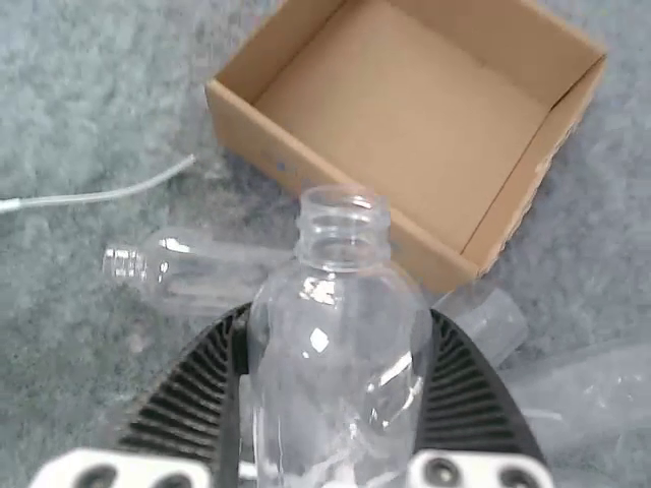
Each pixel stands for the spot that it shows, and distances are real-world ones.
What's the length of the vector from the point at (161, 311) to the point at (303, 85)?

~15.7 centimetres

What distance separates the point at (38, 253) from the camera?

About 24.6 centimetres.

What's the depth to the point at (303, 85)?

28.3 centimetres, roughly.

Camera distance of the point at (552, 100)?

Somewhere near 28.1 centimetres.

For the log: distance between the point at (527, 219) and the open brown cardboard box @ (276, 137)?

They're about 15.4 centimetres apart.

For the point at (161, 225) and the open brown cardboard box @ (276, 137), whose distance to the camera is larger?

The point at (161, 225), by depth.

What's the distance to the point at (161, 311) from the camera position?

24.0 centimetres, roughly.

